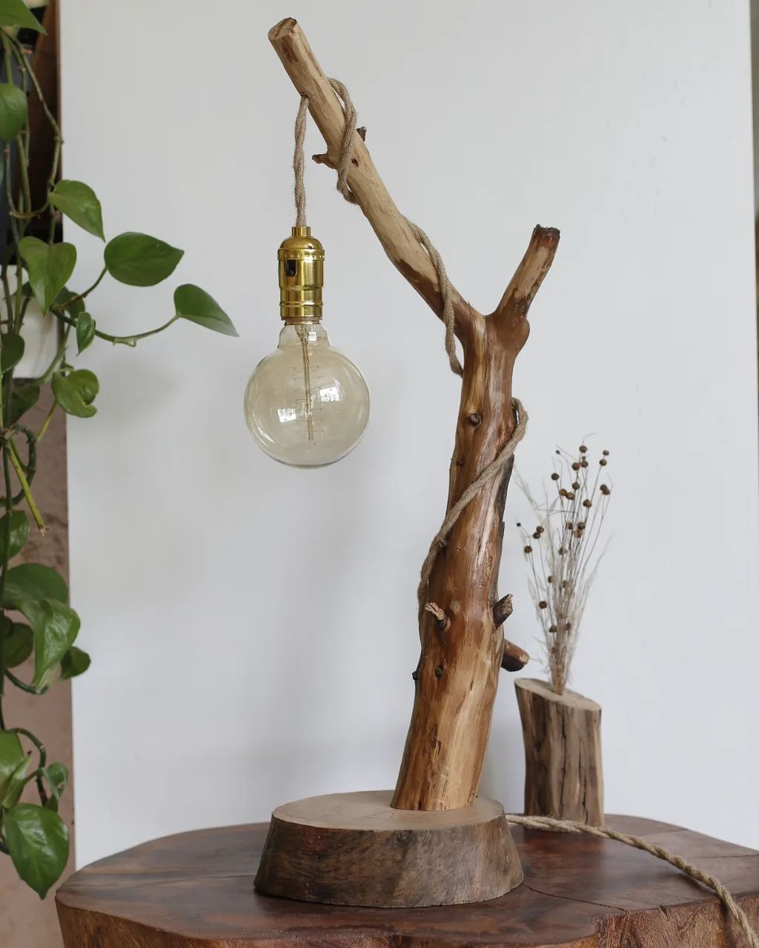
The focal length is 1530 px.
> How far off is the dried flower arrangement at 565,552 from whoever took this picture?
Roughly 131.9cm.
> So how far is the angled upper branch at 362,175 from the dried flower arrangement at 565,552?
Roughly 38.5cm.
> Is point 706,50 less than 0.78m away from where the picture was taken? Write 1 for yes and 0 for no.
0
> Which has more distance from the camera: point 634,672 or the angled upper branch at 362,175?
Point 634,672.
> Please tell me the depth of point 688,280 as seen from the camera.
Roughly 142.7cm.
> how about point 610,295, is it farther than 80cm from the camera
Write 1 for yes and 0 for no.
1
